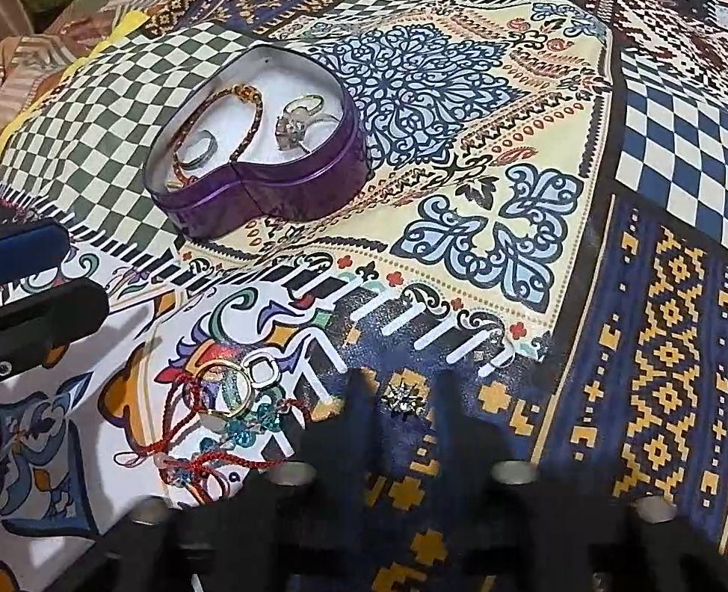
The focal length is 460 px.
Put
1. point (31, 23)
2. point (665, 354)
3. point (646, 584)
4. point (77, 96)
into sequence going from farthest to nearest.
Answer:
point (31, 23), point (77, 96), point (665, 354), point (646, 584)

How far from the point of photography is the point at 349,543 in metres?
0.069

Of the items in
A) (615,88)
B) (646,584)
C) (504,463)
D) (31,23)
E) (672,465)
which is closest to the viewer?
(646,584)

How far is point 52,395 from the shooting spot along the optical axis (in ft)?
0.552

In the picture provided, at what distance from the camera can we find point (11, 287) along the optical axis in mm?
199

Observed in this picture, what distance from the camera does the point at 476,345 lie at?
0.130 meters

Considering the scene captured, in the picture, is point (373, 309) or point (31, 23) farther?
point (31, 23)

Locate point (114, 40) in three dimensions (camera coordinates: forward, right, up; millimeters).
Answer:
(419, -295, 289)

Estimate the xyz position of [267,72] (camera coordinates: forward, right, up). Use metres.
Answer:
(0.212, -0.051, 0.113)

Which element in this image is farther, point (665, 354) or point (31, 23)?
point (31, 23)

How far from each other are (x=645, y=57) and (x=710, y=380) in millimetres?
208

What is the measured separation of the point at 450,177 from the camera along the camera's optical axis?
6.57 inches

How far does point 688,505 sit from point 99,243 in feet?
0.914

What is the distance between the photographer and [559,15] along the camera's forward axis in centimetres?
21.8

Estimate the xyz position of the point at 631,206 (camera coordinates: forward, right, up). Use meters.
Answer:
(0.143, 0.096, 0.031)

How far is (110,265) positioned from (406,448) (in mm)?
177

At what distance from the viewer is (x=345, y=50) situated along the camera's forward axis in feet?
0.777

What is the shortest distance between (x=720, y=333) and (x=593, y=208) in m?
0.067

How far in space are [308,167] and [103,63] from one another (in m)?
0.252

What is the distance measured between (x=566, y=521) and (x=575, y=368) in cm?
6.8

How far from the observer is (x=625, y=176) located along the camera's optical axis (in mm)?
146

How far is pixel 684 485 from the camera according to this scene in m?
0.101

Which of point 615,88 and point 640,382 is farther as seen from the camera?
point 615,88
